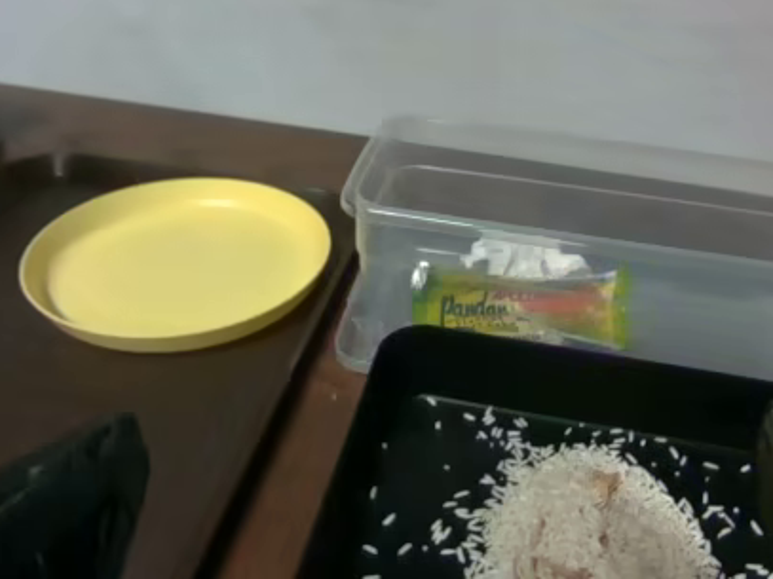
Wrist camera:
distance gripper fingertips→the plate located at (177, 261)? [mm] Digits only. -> 352
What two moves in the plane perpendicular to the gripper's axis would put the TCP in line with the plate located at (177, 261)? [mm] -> left by 172, down by 112
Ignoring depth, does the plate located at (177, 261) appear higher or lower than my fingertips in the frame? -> higher
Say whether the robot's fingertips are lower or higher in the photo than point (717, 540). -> higher
